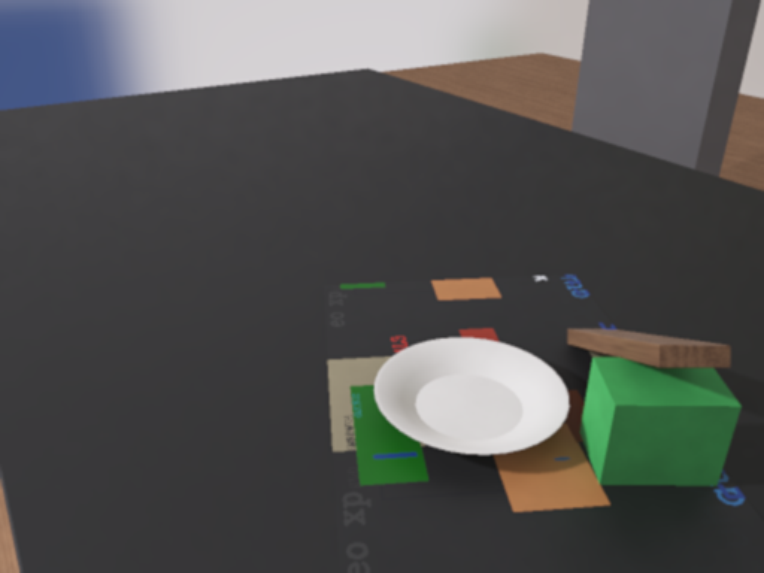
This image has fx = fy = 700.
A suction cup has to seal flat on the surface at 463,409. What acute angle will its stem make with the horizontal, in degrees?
90 degrees
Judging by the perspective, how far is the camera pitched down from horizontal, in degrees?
28 degrees
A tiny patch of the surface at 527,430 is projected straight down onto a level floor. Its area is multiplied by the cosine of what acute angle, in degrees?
27 degrees
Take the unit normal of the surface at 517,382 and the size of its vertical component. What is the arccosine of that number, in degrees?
26 degrees
